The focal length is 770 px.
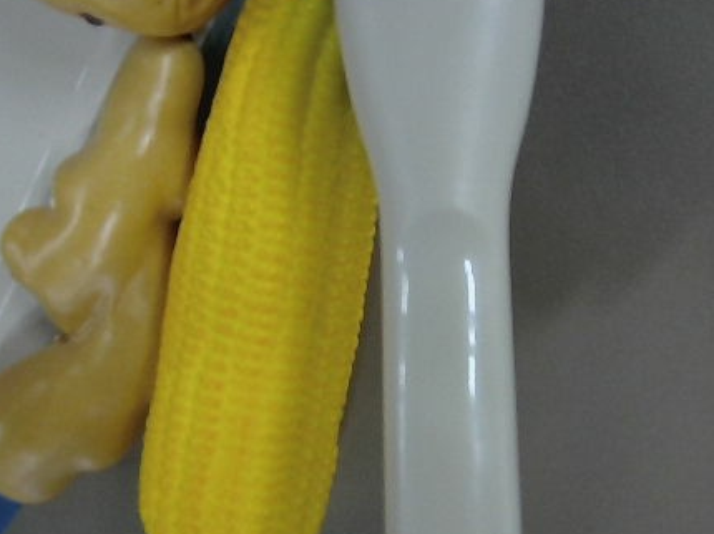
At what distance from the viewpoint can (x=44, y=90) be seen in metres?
0.219

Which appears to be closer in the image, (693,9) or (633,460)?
(693,9)

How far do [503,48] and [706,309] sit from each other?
0.373ft

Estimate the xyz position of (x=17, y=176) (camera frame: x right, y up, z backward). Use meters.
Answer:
(-0.098, 0.026, -0.224)

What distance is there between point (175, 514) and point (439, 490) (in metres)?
0.087

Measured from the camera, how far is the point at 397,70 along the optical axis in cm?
12.8

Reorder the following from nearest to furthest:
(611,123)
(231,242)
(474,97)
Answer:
(474,97), (231,242), (611,123)

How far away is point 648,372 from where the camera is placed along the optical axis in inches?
8.26

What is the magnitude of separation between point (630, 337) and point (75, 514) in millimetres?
176

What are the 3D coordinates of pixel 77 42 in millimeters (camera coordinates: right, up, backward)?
(-78, 63, -216)

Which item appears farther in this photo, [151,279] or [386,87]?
[151,279]

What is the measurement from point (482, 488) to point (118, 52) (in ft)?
0.508

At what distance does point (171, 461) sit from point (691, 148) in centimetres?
15.4

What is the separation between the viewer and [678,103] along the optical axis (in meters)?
0.197

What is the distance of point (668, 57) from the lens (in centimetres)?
19.5

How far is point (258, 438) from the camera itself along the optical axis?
183 mm

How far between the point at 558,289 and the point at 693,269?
0.117 ft

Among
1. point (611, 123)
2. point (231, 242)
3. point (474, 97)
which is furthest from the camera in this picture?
point (611, 123)

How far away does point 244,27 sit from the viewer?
0.570 feet

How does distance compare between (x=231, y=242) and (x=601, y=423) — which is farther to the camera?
(x=601, y=423)

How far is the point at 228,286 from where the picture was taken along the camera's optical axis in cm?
17.8

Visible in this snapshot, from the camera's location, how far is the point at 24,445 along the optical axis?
0.211m

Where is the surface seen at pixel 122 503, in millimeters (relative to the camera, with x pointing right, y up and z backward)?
(-72, -73, -243)
